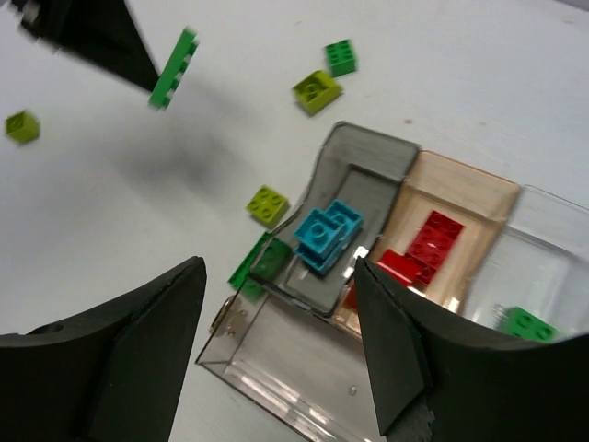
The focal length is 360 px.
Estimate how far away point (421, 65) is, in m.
0.41
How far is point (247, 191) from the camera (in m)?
0.39
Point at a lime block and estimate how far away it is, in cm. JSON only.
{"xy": [317, 90], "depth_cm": 39.7}
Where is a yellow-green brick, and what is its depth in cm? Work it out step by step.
Location: (268, 204)
Opposite edges: (257, 221), (278, 192)
Apparent size = sqrt((278 - 257)^2 + (221 - 192)^2) = 36 px
Physical size ≈ 3.5 cm
Depth = focal length * physical size / apparent size = 360 * 3.5 / 36 = 35.0 cm
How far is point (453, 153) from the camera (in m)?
0.36
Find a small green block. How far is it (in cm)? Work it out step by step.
Location: (341, 57)
Opposite edges: (335, 42), (345, 74)
Apparent size = sqrt((345 - 335)^2 + (74 - 42)^2) = 34 px
Physical size ≈ 3.8 cm
Depth = focal length * physical size / apparent size = 360 * 3.8 / 34 = 40.2 cm
